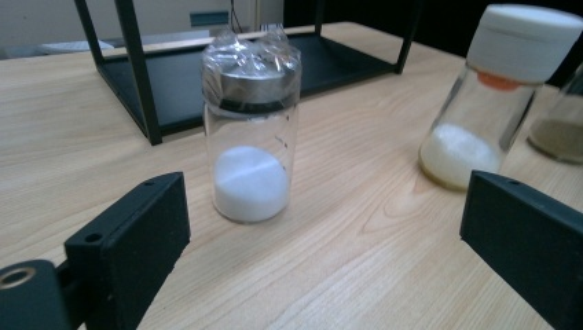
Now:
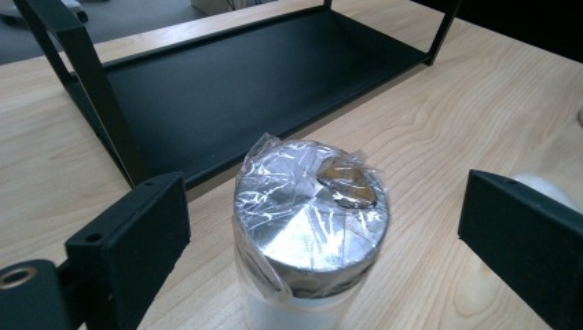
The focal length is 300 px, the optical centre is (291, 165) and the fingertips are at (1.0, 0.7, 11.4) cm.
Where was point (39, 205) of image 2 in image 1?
[67, 131]
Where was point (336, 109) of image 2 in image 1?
[313, 93]
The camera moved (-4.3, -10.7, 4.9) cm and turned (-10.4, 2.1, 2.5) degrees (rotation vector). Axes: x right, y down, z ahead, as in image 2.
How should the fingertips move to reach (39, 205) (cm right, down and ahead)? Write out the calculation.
In image 1: (67, 131)
Lens distortion: small
With the camera's turn undone = (67, 131) rotated by (10.4, -2.1, -2.5) degrees = (38, 83)
Parallax in y = 83 - 205 = -122 px
Pixels from centre = 83 - 165 = -82 px
Depth = (focal length * move down - pixels from centre * move ahead) / parallax = (300 * (-10.7) - (-82) * 4.9) / (-122) = (-3210 - (-401.8)) / (-122) = -2808.2 / (-122) = 23.0 cm
Right of the camera ~ -19.6 cm
Down from the camera ~ 3.1 cm
Offset = (right, down, depth) - fingertips = (-19.6, 3.1, 23.0) - (1.0, 0.7, 11.4) = (-20.6, 2.4, 11.6) cm
Would the fingertips close on that exact spot? no
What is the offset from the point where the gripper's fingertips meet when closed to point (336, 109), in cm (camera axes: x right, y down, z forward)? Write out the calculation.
In image 1: (313, 93)
Lens distortion: small
With the camera's turn undone = (313, 93) rotated by (10.4, -2.1, -2.5) degrees = (298, 32)
Parallax in y = 32 - 109 = -77 px
Pixels from centre = 32 - 165 = -133 px
Depth = (focal length * move down - pixels from centre * move ahead) / parallax = (300 * (-10.7) - (-133) * 4.9) / (-77) = (-3210 - (-651.7)) / (-77) = -2558.3 / (-77) = 33.2 cm
Right of the camera = (x - centre x) * depth / focal length = (336 - 291) * 33.2 / 300 = 5.0 cm
Down from the camera = (y - centre y) * depth / focal length = (109 - 165) * 33.2 / 300 = -6.2 cm
Offset = (right, down, depth) - fingertips = (5.0, -6.2, 33.2) - (1.0, 0.7, 11.4) = (4.0, -6.9, 21.8) cm
Would the fingertips close on that exact spot? no
